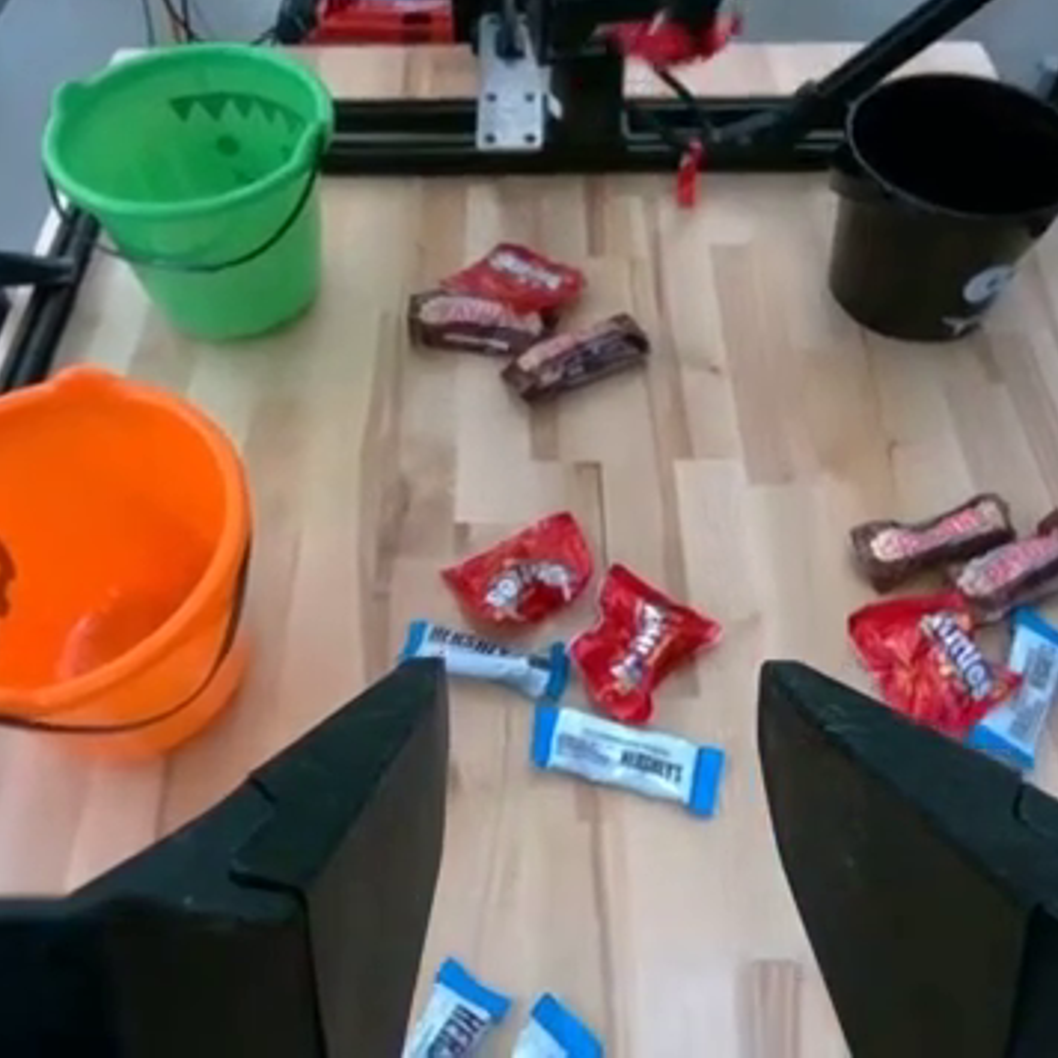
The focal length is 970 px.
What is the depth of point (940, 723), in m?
0.480
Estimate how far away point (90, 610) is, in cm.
51.1
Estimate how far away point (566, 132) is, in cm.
72.4
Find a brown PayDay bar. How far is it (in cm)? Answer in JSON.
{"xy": [1050, 563], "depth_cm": 52.3}
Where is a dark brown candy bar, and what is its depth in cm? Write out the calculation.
Position in the image: (943, 539)
Opposite edges: (856, 561), (1009, 523)
Apparent size = sqrt((1009 - 856)**2 + (561 - 523)**2) = 158 px
Actual size ~ 8.9 cm
Distance = focal length * actual size / apparent size = 970 * 8.9 / 158 = 54.6 cm
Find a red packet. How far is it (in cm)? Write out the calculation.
Position in the image: (646, 637)
Opposite edges: (600, 706), (665, 599)
Apparent size = sqrt((665 - 600)**2 + (706 - 599)**2) = 125 px
Actual size ~ 6.6 cm
Distance = focal length * actual size / apparent size = 970 * 6.6 / 125 = 51.2 cm
